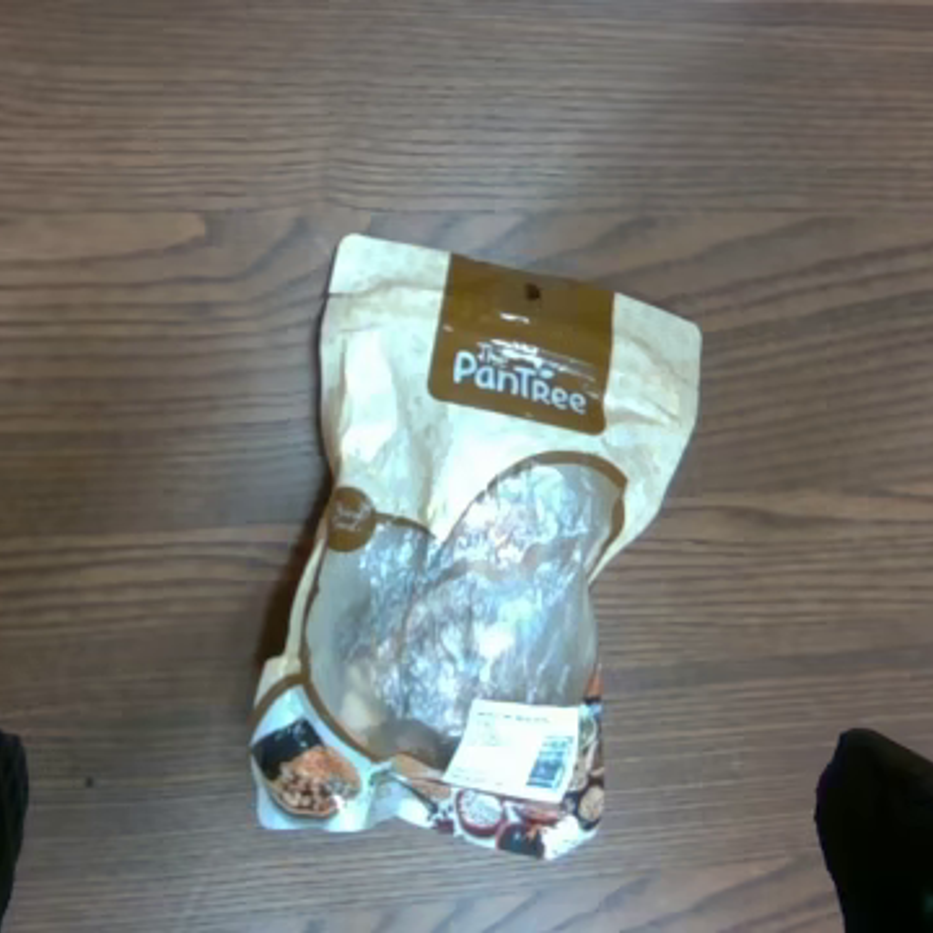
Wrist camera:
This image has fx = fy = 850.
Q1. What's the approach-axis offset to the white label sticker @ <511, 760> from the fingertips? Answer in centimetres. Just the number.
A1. 16.1

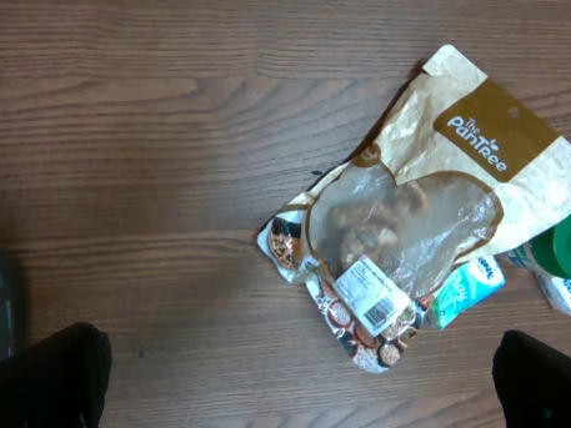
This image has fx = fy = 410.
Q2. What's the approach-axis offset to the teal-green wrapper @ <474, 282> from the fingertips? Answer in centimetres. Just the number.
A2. 20.1

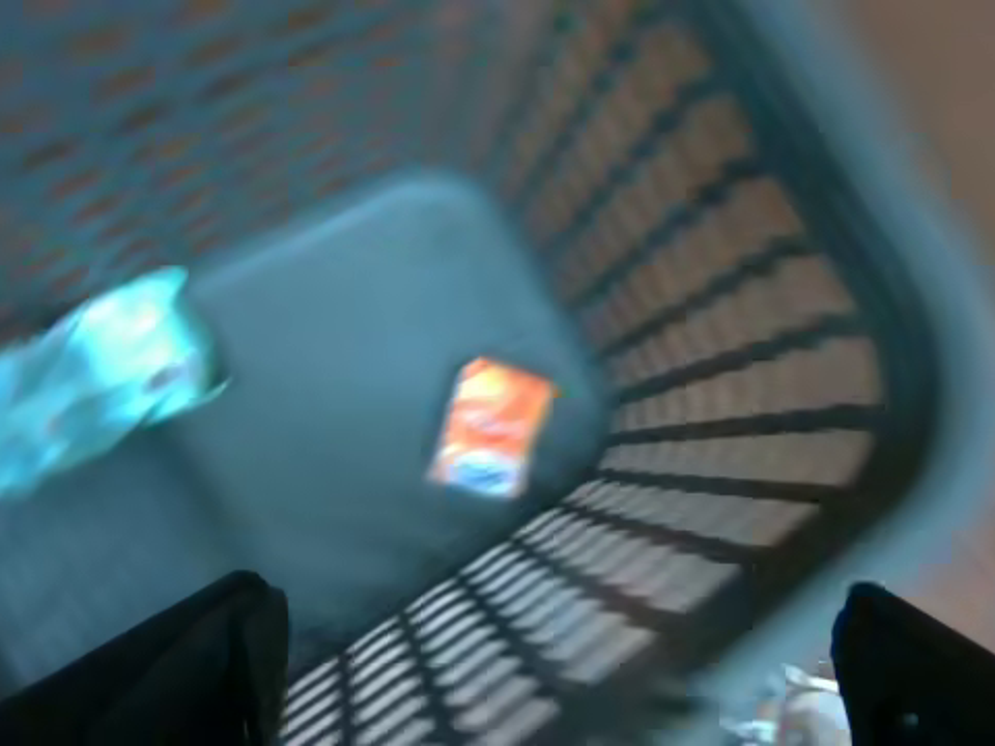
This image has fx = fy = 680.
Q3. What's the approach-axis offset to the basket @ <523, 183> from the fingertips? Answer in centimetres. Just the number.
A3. 33.4

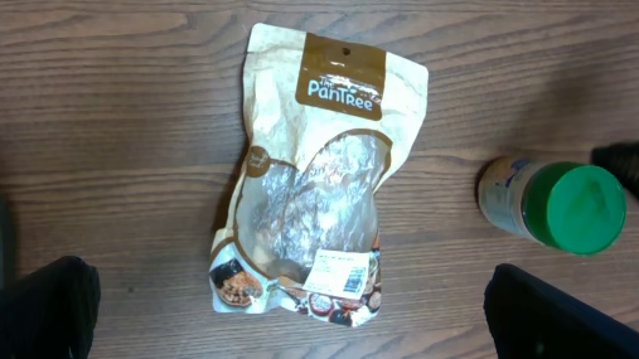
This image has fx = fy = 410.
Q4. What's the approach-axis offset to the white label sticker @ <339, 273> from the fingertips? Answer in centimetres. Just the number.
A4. 16.5

